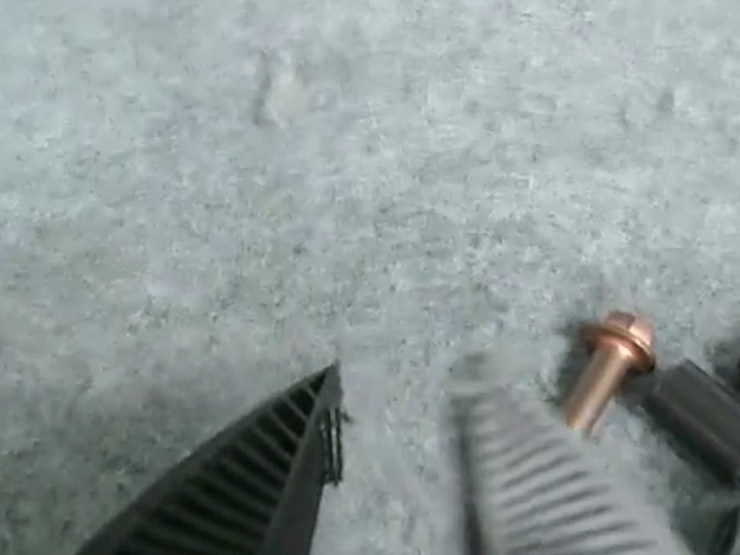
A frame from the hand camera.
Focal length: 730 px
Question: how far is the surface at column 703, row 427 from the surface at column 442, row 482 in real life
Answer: 0.065 m.

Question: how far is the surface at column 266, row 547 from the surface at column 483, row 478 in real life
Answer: 0.028 m.

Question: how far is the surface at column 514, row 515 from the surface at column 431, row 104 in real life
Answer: 0.200 m.

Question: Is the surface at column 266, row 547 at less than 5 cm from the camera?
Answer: No.

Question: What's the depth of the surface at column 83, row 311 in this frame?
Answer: 0.221 m.

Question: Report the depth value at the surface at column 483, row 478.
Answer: 0.093 m.

